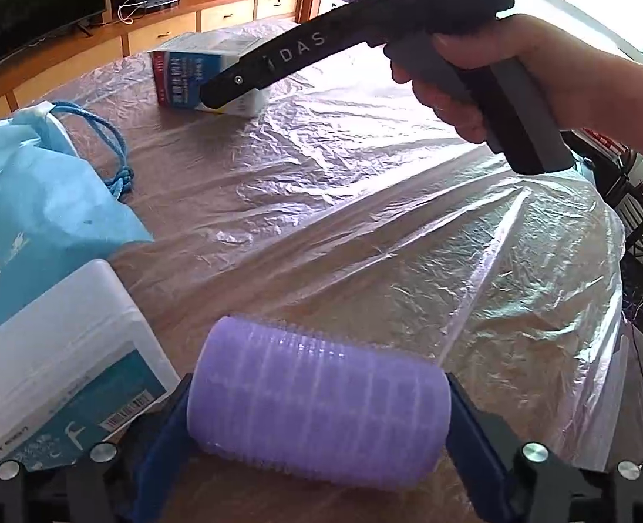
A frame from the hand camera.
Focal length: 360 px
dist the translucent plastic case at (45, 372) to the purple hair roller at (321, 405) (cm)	7
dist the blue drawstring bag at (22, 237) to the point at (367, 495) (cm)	14
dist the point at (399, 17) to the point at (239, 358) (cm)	14
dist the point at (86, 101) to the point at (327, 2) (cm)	264
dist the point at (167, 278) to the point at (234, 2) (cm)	216
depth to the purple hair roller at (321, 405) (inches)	3
